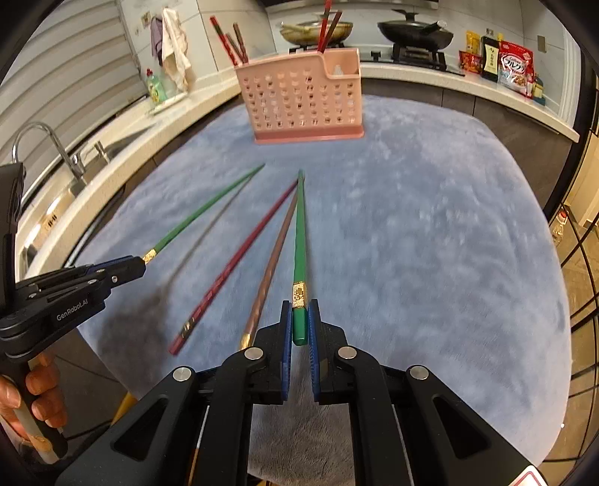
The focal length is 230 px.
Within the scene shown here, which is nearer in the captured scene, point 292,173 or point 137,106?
point 292,173

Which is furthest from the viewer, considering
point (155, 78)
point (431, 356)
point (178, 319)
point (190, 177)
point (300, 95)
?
point (155, 78)

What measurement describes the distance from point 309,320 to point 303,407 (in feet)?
0.273

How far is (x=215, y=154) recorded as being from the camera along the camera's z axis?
14.57 inches

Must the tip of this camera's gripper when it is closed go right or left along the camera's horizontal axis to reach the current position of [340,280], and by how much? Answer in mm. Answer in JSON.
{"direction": "right", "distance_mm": 32}

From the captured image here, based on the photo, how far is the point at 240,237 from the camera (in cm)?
23.8

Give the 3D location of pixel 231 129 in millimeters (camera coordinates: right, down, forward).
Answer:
(-152, -264, 439)

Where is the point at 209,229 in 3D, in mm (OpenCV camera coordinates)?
(-106, -25, 253)

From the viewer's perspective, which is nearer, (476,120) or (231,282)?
(231,282)

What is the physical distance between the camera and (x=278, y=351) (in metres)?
0.081

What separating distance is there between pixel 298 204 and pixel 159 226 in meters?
0.195

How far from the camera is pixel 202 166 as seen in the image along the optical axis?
35.3 cm

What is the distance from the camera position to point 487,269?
0.167m

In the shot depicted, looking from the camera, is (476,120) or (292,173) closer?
(292,173)

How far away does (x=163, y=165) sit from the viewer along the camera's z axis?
405 mm

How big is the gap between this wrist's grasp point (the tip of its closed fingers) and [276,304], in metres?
0.062

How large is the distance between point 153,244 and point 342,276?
0.236 meters

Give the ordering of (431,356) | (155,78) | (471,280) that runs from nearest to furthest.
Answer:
(431,356), (471,280), (155,78)

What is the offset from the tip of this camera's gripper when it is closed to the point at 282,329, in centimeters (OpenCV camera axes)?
(-0.9, -0.3, -3.5)

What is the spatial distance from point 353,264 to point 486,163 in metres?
0.296

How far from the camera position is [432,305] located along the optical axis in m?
0.162

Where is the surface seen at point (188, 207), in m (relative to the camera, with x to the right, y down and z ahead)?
(-0.153, -0.059, 0.286)

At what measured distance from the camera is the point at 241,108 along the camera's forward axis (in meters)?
0.543

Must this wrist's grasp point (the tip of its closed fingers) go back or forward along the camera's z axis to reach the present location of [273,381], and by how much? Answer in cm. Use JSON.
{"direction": "back", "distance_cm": 6.2}

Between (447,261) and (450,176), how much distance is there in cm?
14.2

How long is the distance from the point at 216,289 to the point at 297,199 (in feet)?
0.429

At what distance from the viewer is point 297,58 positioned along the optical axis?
234 mm
